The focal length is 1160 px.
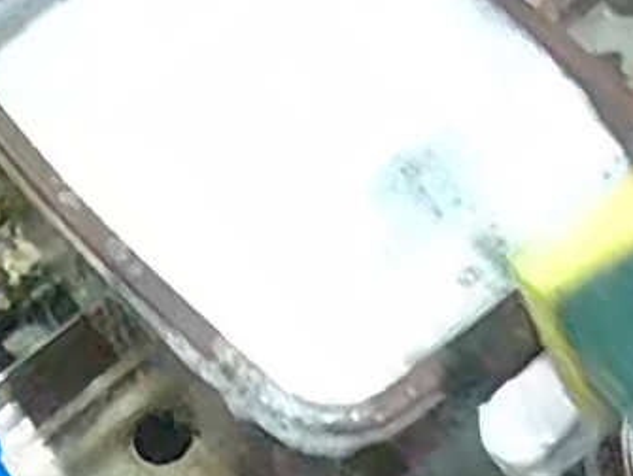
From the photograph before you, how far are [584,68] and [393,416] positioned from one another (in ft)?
0.68

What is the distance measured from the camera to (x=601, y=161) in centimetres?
55.2

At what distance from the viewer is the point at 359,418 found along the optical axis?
0.45m

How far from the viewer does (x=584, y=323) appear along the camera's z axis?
0.40 m

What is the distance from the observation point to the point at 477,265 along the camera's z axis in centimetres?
51.7

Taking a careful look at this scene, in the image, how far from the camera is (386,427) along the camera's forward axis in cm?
45.3

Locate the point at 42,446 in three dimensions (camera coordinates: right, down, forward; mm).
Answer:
(-154, 117, 650)

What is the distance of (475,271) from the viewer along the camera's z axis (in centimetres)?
50.9

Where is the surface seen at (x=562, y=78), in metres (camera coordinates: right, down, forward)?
(0.118, -0.077, 0.563)

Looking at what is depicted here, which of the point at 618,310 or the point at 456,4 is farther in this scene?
the point at 456,4

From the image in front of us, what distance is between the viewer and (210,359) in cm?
46.1

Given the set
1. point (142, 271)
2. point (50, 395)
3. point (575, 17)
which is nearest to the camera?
point (142, 271)

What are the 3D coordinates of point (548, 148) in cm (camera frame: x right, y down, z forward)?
(11.3, -4.4, 56.9)

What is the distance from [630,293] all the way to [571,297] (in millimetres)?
20

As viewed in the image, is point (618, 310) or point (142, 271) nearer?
point (618, 310)

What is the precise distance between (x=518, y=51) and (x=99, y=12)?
217mm

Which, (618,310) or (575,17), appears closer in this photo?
(618,310)

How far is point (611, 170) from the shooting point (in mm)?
549

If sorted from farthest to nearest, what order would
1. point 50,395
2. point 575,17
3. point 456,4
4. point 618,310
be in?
1. point 575,17
2. point 50,395
3. point 456,4
4. point 618,310

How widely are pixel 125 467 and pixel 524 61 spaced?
0.31 m

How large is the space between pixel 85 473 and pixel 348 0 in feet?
0.97

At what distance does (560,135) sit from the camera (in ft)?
1.86

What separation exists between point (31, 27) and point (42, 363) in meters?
0.22
